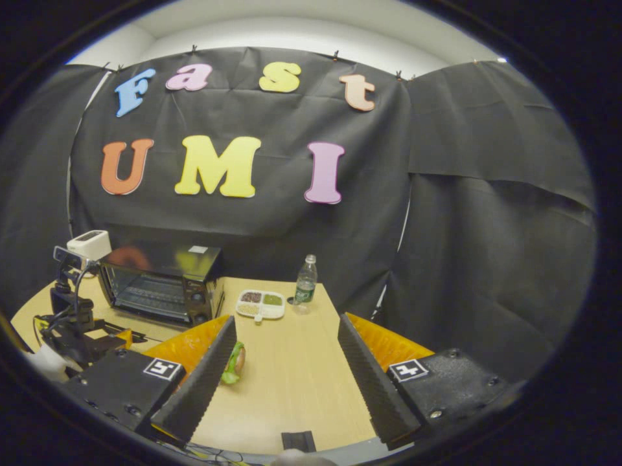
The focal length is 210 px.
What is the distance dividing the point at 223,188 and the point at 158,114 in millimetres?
567

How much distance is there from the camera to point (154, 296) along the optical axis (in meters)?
0.476

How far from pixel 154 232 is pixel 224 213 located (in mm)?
352

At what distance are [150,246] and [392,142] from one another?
1118 mm

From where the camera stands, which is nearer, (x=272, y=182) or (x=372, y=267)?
(x=272, y=182)

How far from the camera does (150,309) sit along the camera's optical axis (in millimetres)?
420

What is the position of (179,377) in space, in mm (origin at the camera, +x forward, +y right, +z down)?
(53, -53, 70)

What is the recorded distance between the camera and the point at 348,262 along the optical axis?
0.953 metres

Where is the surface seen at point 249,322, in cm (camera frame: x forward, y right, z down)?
(54.6, -17.6, 30.4)

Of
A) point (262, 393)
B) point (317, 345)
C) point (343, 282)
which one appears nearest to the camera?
point (262, 393)

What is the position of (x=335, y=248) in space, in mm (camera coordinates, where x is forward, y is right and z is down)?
(924, 112, 77)

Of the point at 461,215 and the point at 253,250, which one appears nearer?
the point at 461,215

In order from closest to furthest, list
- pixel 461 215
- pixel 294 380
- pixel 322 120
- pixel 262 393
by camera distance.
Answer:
pixel 262 393 < pixel 294 380 < pixel 461 215 < pixel 322 120

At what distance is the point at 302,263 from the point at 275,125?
2.253 ft

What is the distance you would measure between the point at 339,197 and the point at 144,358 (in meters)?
0.869

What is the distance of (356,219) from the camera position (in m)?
0.914

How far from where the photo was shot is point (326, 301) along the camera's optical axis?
0.726m

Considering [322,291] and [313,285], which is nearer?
[313,285]

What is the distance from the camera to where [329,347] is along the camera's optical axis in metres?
0.491

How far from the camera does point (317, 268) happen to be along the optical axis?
0.929 m

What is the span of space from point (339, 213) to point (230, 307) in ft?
1.977

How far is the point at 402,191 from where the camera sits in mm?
917

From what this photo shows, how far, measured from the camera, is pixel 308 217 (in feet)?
2.839
